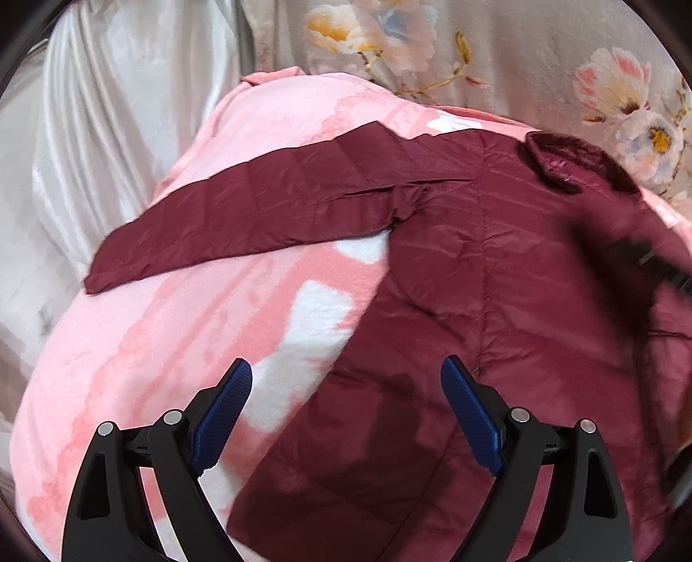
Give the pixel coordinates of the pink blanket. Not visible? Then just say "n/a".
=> (x=152, y=368)
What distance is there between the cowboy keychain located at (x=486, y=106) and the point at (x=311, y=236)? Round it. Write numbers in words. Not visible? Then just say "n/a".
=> n/a
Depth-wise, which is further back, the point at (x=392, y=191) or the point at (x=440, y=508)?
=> the point at (x=392, y=191)
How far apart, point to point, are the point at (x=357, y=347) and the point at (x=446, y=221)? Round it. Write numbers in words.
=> fourteen centimetres
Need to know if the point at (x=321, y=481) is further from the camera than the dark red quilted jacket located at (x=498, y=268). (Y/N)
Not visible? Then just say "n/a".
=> N
